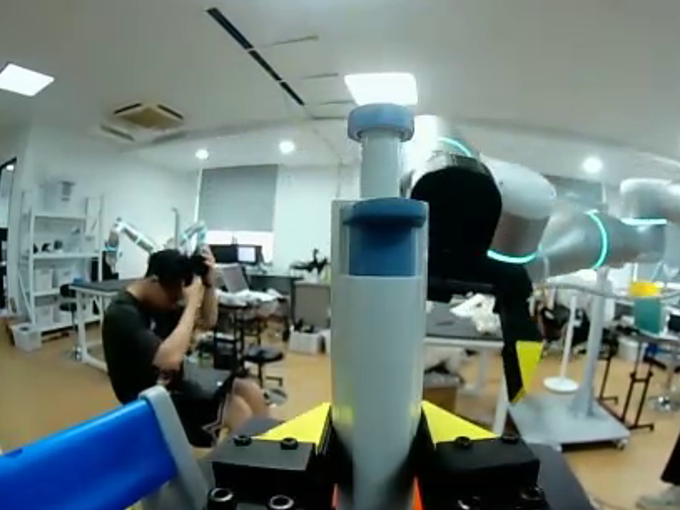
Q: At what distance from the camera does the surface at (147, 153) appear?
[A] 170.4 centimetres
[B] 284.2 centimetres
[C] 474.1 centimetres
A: [C]
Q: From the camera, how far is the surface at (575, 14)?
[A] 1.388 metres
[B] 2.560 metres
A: [A]
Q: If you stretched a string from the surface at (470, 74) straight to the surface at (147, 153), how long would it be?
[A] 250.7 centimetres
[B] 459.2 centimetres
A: [B]
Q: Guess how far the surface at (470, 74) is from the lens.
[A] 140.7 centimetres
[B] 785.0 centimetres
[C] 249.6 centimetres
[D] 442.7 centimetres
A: [C]
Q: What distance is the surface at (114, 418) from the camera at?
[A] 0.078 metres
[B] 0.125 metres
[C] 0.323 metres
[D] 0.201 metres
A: [D]
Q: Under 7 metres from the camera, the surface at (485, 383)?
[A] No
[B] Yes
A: [B]
